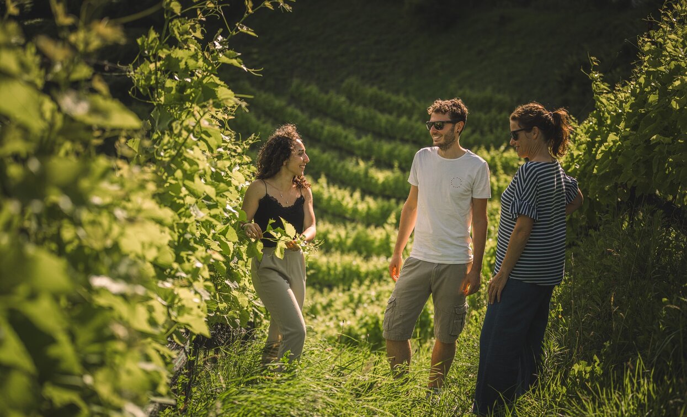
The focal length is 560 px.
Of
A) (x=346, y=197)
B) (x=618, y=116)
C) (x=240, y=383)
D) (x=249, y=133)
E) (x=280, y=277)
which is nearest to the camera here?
(x=240, y=383)

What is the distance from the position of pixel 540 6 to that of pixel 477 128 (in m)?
13.2

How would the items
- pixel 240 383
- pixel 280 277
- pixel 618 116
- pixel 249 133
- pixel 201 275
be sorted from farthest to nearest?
pixel 249 133
pixel 618 116
pixel 280 277
pixel 240 383
pixel 201 275

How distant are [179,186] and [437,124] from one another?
2097 millimetres

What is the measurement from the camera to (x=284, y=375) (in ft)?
8.57

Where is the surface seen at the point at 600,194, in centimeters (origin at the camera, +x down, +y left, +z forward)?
(-11, -193, 418)

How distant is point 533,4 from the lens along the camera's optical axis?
94.2 ft

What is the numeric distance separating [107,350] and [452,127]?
2.78m

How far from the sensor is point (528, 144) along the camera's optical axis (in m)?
3.20

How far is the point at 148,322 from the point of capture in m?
1.68

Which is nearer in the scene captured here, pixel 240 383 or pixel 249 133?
pixel 240 383

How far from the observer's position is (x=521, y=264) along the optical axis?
3.02 m

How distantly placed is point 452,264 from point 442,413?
99 cm

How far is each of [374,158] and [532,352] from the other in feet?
49.4

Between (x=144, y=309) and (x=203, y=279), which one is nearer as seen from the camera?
(x=144, y=309)

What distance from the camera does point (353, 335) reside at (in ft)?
21.8

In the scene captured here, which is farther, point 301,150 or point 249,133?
point 249,133

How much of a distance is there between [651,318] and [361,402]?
1587 millimetres

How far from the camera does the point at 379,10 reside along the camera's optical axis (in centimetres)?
3142

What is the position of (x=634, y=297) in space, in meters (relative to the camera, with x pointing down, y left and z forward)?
(0.50, -1.65, 3.15)

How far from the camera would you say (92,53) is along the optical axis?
61.1 inches

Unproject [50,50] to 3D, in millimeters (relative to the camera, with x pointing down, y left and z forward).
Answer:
(-342, 635, 1204)

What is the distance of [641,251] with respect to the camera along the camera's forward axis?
343 centimetres
